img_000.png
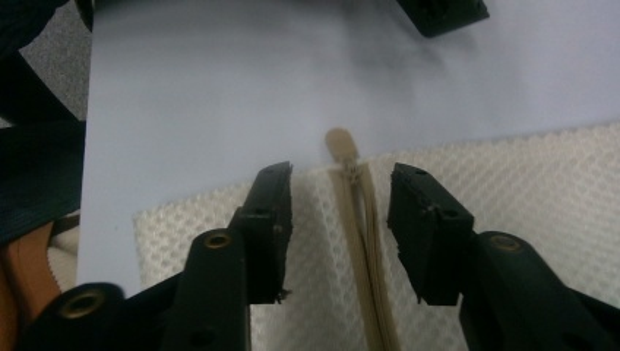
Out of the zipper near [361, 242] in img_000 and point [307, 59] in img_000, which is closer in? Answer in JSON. {"answer": "zipper near [361, 242] in img_000"}
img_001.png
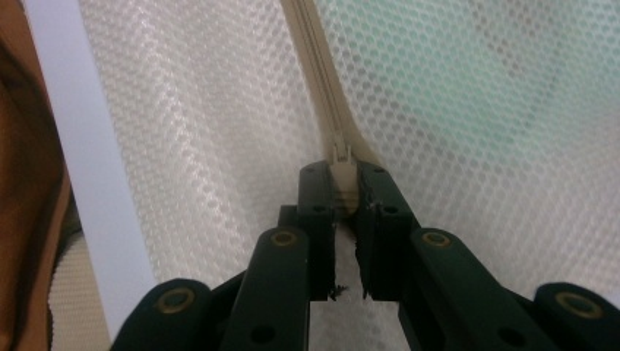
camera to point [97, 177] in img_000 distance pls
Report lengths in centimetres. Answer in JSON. {"answer_cm": 13.4}
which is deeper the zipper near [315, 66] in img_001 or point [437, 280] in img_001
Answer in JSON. {"answer": "zipper near [315, 66] in img_001"}
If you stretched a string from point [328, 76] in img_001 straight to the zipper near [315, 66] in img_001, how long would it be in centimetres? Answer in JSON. {"answer_cm": 0.6}
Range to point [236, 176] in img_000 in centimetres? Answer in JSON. {"answer_cm": 13.3}
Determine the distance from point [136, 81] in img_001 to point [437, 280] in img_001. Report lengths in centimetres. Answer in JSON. {"answer_cm": 12.7}
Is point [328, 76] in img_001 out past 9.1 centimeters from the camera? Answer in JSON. {"answer": true}
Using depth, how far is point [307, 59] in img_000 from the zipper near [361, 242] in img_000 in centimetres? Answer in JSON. {"answer_cm": 8.8}
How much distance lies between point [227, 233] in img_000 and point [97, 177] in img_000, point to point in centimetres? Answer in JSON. {"answer_cm": 9.7}
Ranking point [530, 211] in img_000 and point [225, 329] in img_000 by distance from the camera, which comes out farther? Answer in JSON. {"answer": "point [530, 211] in img_000"}
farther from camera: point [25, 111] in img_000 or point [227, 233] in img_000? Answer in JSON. {"answer": "point [25, 111] in img_000"}
